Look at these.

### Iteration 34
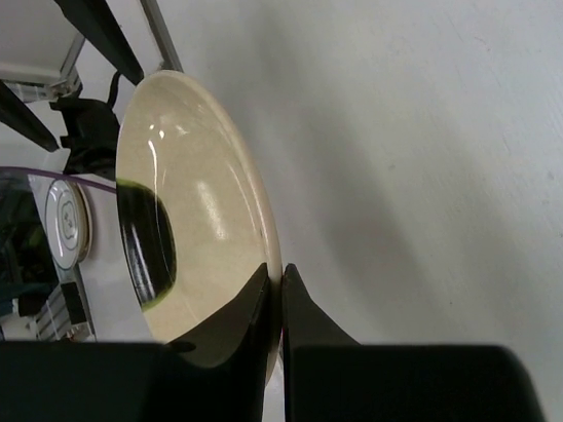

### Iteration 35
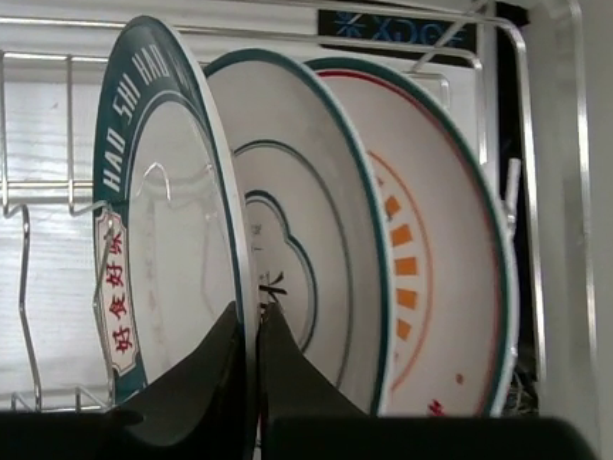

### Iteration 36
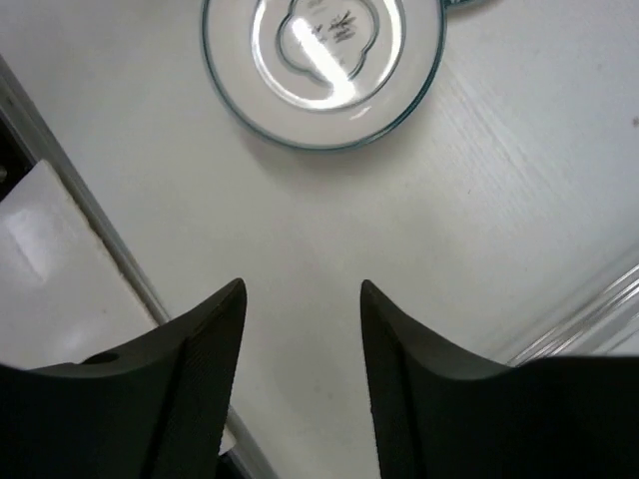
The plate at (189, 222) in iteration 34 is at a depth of 21 centimeters.
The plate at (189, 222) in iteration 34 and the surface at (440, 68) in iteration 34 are 24 centimeters apart.
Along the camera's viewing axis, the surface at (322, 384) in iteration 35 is 9 centimeters out.
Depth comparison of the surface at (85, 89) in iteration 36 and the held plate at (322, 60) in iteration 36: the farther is the surface at (85, 89) in iteration 36.
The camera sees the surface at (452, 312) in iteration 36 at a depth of 38 centimeters.
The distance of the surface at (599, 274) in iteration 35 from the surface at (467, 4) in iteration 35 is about 19 centimeters.
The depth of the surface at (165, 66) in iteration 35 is 18 centimeters.
